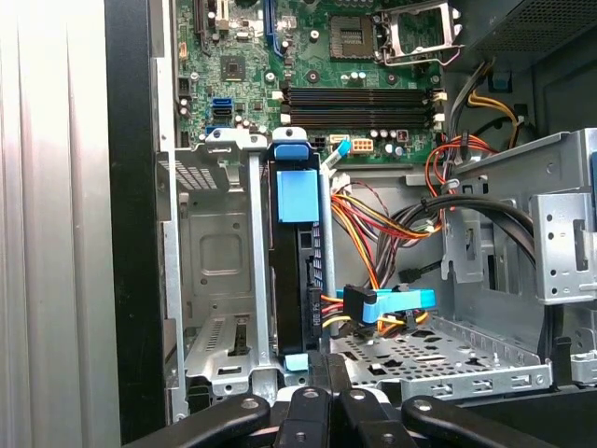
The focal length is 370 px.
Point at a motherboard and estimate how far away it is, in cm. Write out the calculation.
Location: (266, 64)
Endpoints: (177, 83), (441, 83)
Span in the image = 441 - 177 = 264 px
Physical span ≈ 24.2 cm
Distance from the camera = focal length · physical span / span in the image = 370 · 24.2 / 264 = 33.9 cm
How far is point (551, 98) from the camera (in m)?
0.353
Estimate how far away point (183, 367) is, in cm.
16.7
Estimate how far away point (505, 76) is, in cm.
36.8
